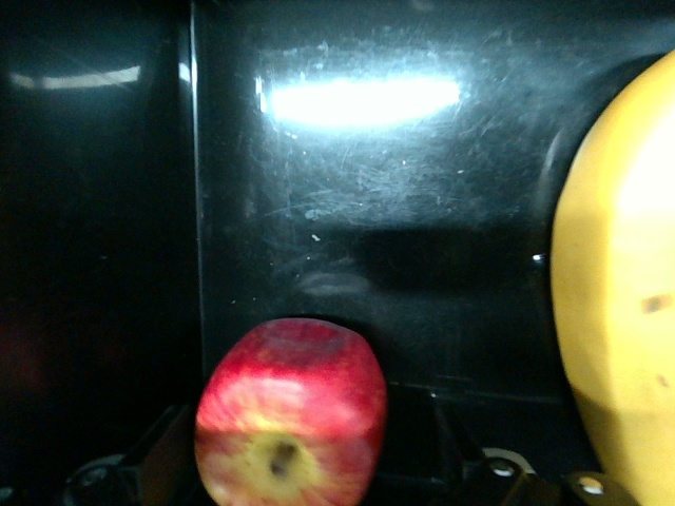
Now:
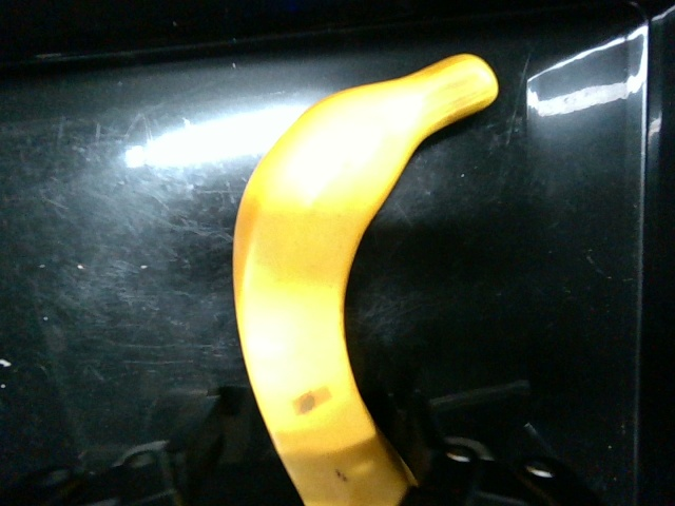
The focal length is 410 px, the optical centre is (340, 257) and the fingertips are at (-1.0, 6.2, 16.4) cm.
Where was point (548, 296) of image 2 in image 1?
out of view
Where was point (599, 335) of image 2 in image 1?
out of view
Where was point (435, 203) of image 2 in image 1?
out of view
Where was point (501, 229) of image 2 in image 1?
out of view
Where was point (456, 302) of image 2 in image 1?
out of view
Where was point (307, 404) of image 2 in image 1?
[653, 305]
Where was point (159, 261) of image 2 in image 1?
[475, 169]
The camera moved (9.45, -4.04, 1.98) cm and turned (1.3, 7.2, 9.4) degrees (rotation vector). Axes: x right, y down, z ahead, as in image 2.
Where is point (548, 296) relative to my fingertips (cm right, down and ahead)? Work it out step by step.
Same point in image 1: out of view, so can't triangulate
Estimated depth ≈ 15.7 cm
Right of the camera = (x − centre x) × depth ÷ focal length = (548 − 340) × 15.7 ÷ 410 = 8.0 cm
Down from the camera = (y − centre y) × depth ÷ focal length = (296 − 257) × 15.7 ÷ 410 = 1.5 cm
From the fingertips = (right, down, depth) − fingertips = (8.0, 1.5, 15.7) − (-1.0, 6.2, 16.4) = (9.0, -4.7, -0.7) cm
Would the fingertips close on that exact spot? no
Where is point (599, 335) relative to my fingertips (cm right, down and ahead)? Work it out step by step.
Same point in image 1: out of view, so can't triangulate
Estimated depth ≈ 16.0 cm
Right of the camera = (x − centre x) × depth ÷ focal length = (599 − 340) × 16.0 ÷ 410 = 10.1 cm
Down from the camera = (y − centre y) × depth ÷ focal length = (335 − 257) × 16.0 ÷ 410 = 3.0 cm
From the fingertips = (right, down, depth) − fingertips = (10.1, 3.0, 16.0) − (-1.0, 6.2, 16.4) = (11.1, -3.2, -0.4) cm
Would the fingertips close on that exact spot? no
